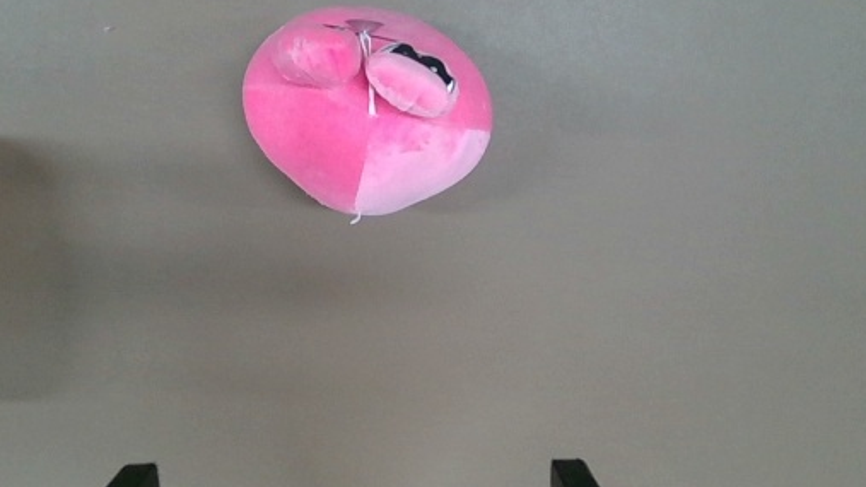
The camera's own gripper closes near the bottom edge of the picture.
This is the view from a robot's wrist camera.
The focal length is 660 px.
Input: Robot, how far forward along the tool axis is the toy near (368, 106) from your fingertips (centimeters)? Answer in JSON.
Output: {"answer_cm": 27.0}
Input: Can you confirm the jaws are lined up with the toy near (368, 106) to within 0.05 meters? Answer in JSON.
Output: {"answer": false}
